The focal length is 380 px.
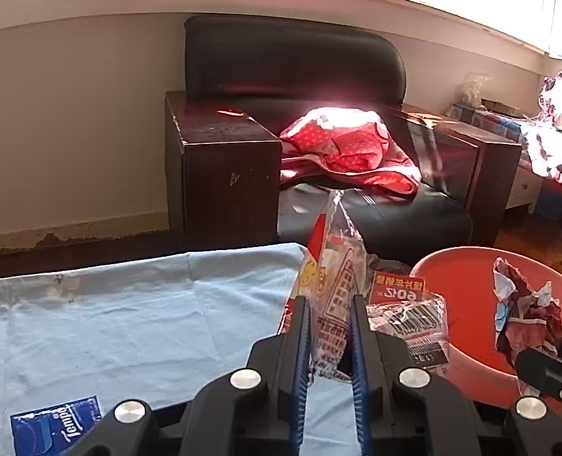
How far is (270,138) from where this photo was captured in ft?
2.259

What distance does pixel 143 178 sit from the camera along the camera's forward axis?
134.2cm

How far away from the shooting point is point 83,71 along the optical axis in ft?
3.474

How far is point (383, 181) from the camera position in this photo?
98.0cm

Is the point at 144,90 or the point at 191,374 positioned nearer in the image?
the point at 191,374

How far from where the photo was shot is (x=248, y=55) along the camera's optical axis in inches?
43.11

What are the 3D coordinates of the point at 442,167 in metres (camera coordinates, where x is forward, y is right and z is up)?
(1.019, 0.467, 0.175)

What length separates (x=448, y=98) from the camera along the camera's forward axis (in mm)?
1727

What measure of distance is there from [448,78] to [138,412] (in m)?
1.982

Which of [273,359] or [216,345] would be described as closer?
[273,359]

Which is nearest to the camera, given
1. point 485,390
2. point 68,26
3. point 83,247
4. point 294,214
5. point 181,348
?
point 485,390

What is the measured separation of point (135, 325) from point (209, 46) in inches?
38.16

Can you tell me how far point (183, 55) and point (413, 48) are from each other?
100.6 cm

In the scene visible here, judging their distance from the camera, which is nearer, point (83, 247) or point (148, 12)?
point (148, 12)

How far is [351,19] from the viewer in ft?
4.235

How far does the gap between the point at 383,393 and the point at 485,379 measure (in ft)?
0.752

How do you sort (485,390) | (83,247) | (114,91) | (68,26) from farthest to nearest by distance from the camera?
1. (83,247)
2. (114,91)
3. (68,26)
4. (485,390)

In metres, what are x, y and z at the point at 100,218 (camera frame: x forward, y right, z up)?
(1.347, -0.702, 0.031)

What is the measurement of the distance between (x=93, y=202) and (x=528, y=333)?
142.1 cm

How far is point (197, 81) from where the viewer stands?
1.069 meters

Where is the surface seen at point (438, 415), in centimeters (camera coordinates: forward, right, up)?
(6.1, 2.9, -3.6)

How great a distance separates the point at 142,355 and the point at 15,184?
48.12 inches

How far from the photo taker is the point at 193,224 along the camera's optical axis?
68.5 cm
